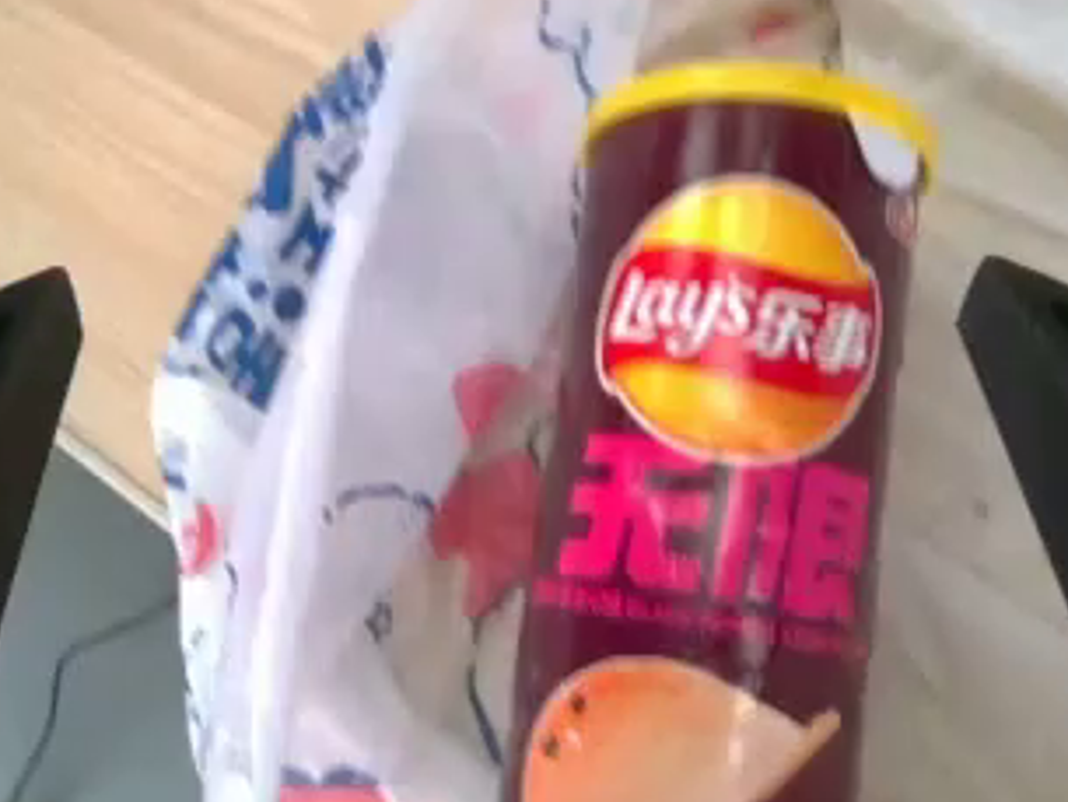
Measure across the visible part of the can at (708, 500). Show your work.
True span: about 5.6 cm
Endpoints: (545, 481), (875, 521)
Span in the image = sqrt((875 - 545)^2 + (521 - 481)^2) = 332 px
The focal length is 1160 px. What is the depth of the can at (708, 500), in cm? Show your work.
Distance from the camera = focal length * true span / span in the image = 1160 * 5.6 / 332 = 19.6 cm
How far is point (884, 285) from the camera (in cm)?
20.2
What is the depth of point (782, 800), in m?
0.18
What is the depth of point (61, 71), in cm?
34.7
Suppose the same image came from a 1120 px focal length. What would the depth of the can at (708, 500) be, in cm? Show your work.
Distance from the camera = focal length * true span / span in the image = 1120 * 5.6 / 332 = 18.9 cm
